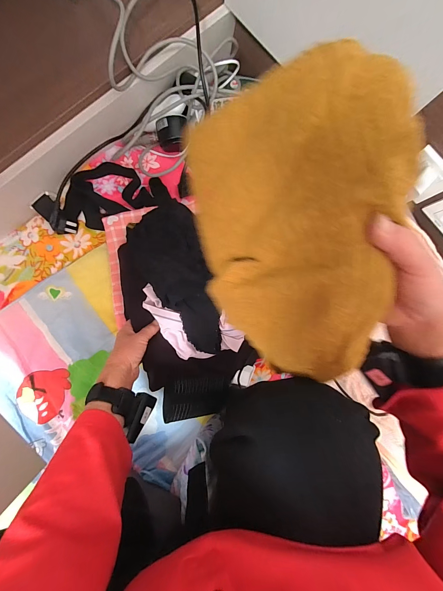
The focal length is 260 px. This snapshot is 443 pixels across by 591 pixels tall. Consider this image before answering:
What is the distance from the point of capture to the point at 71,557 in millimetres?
205

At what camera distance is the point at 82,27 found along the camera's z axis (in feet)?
1.58

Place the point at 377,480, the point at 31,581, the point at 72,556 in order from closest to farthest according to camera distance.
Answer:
the point at 31,581, the point at 72,556, the point at 377,480

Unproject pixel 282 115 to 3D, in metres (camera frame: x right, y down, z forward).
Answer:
(0.045, -0.134, 0.195)

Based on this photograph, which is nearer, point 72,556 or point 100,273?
point 72,556

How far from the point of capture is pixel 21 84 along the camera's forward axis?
1.565ft

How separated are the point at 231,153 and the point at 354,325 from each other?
0.18 meters

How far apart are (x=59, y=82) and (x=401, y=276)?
65.3 cm

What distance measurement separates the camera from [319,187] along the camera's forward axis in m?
0.20

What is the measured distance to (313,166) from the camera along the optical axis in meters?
0.20

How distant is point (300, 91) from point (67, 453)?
1.302ft

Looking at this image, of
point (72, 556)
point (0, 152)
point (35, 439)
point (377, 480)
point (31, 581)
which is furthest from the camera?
point (35, 439)

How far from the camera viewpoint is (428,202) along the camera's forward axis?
20.32 inches

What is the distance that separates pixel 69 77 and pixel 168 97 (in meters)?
0.18

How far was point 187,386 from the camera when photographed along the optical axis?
51.6 centimetres

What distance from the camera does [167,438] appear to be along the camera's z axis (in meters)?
0.55

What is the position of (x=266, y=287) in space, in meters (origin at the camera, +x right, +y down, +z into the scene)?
(0.041, -0.007, 0.237)

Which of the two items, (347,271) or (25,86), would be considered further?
(25,86)

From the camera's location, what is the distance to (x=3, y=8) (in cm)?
45.7

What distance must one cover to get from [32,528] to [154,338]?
0.942ft

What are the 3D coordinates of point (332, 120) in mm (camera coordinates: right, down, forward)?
(79, -124, 186)

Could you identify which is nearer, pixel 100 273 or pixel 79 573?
pixel 79 573

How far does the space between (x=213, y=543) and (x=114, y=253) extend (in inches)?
18.73
